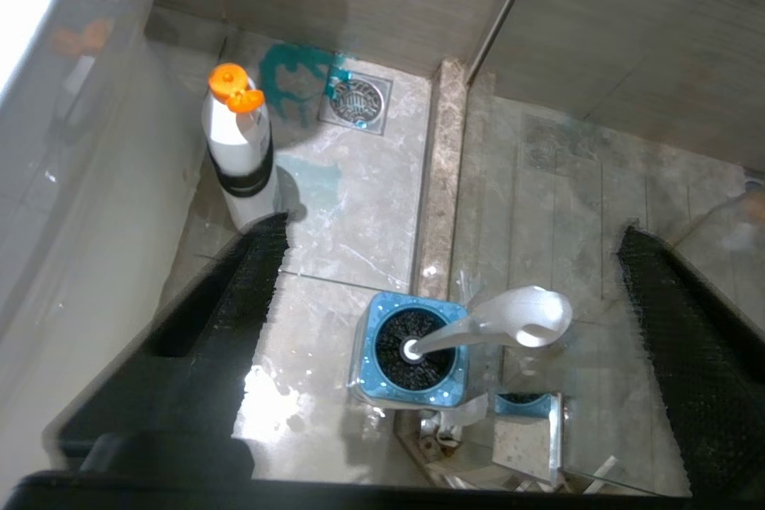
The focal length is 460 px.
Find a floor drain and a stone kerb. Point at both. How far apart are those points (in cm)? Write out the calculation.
Floor drain: pixel (355, 103), depth ≈ 70.3 cm
Stone kerb: pixel (440, 163), depth ≈ 65.2 cm
Difference across the image ≈ 16.5 cm
Depth difference = 70.3 − 65.2 = 5.1 cm
Distance = √(difference across the image² + depth difference²) = √(16.5² + 5.1²) = 17.3 cm
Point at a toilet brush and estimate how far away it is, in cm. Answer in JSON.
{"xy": [514, 322], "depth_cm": 18.9}
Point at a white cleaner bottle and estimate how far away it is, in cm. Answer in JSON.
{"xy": [238, 148], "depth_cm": 40.7}
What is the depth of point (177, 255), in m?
0.57
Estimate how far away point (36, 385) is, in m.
0.31
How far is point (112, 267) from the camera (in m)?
0.41
